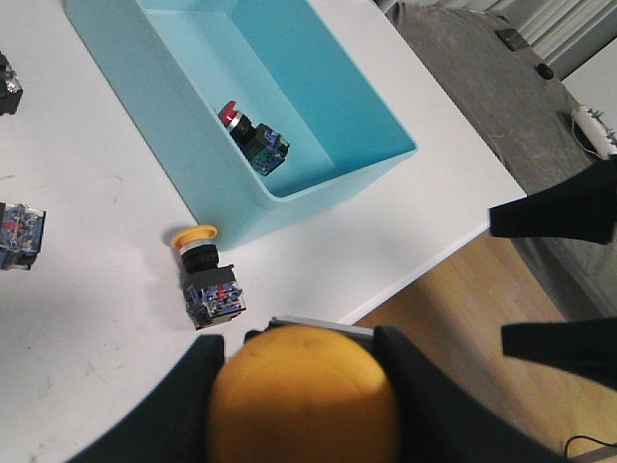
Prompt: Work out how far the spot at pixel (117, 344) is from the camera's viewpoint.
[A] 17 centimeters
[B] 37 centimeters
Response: [B] 37 centimeters

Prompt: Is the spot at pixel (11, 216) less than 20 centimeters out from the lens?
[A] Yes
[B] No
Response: [B] No

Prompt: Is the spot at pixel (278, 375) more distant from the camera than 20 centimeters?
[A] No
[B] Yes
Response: [A] No

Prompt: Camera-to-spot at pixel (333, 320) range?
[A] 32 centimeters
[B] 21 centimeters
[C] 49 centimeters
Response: [C] 49 centimeters

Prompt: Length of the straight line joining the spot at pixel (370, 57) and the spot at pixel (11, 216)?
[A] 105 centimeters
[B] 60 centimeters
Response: [B] 60 centimeters

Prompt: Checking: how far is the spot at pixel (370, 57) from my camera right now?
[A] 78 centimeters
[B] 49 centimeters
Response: [A] 78 centimeters

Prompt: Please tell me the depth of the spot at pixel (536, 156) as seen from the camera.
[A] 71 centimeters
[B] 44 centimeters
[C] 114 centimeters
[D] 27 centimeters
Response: [C] 114 centimeters

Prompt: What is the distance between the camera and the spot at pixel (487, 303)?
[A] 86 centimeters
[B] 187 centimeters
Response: [B] 187 centimeters

